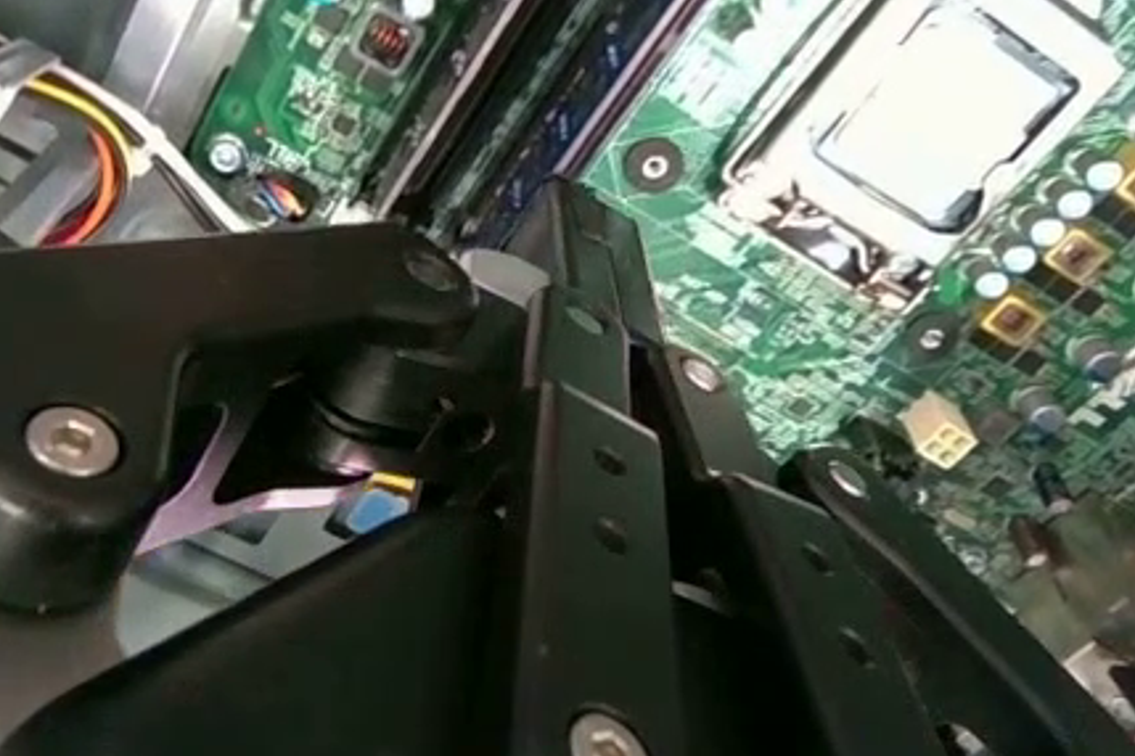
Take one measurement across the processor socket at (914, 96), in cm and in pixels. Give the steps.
True span ≈ 5.2 cm
Edge pixels: (811, 34), (1033, 167)
Span in the image = sqrt((1033 - 811)^2 + (167 - 34)^2) = 259 px
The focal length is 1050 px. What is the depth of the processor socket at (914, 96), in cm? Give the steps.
Depth = focal length * true span / span in the image = 1050 * 5.2 / 259 = 21.1 cm
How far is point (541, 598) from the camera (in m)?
0.074
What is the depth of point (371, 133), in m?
0.206
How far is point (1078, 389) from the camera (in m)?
0.236
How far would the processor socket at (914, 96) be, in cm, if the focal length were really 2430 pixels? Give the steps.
Depth = focal length * true span / span in the image = 2430 * 5.2 / 259 = 48.8 cm
